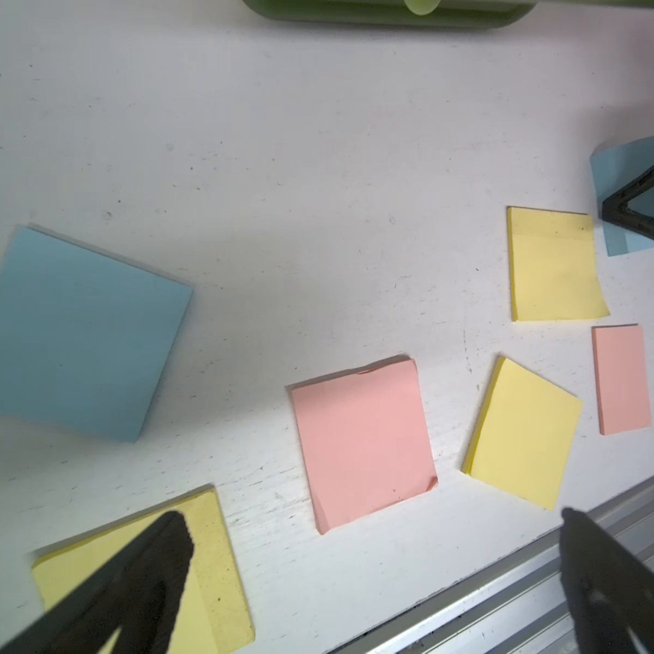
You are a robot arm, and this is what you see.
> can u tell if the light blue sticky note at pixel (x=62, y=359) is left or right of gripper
Left
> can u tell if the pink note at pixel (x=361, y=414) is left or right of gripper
Left
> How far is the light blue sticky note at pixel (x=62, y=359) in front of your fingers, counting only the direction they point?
0.09 meters
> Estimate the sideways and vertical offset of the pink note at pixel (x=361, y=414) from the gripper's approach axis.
Left 0.01 meters; down 0.05 meters
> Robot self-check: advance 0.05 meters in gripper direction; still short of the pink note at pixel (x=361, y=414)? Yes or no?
Yes
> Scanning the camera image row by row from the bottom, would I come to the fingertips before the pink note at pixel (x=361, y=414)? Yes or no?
Yes
